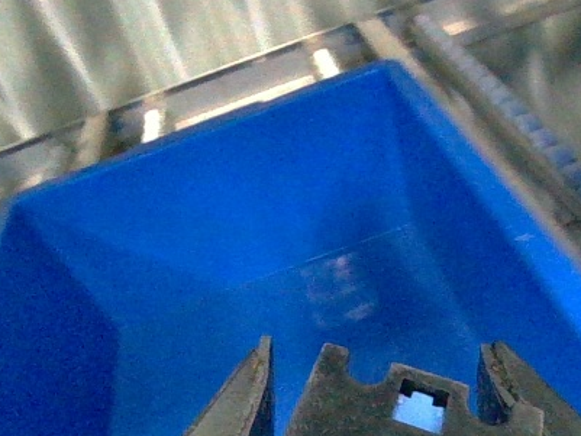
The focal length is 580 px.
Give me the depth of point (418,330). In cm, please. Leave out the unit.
49

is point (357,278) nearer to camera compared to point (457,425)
no

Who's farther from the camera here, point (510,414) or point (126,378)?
point (126,378)

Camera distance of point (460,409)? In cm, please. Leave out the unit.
8

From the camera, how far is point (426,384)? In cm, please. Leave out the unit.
8

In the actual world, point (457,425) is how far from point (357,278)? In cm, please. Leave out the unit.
49

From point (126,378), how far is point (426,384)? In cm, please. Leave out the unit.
52

